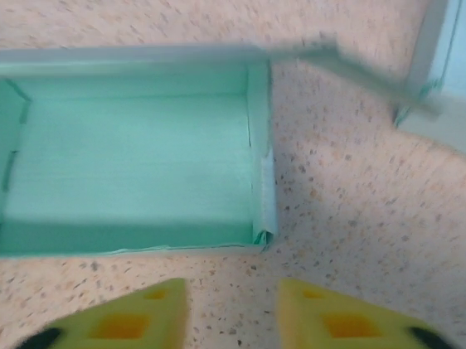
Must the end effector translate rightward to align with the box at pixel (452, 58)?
yep

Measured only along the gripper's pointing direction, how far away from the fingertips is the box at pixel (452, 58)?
about 10.5 centimeters

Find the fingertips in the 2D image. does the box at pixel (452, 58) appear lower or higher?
higher

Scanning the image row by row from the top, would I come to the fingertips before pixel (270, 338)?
yep

